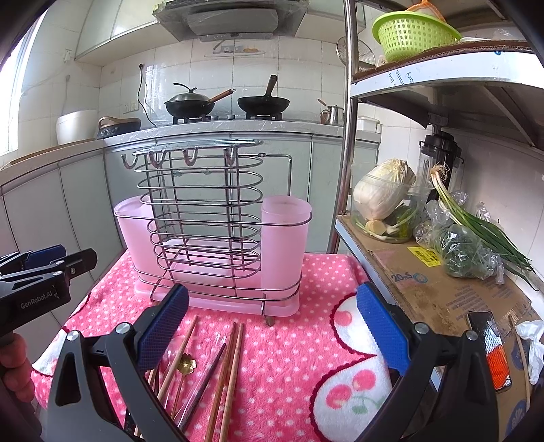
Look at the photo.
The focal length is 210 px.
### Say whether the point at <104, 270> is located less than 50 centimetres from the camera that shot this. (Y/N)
N.

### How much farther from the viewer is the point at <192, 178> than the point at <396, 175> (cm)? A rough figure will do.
Relative to the camera, the point at <192, 178> is deeper than the point at <396, 175> by 56 centimetres.

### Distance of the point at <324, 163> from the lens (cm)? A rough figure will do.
The estimated depth of the point at <324, 163> from the camera is 102 centimetres.

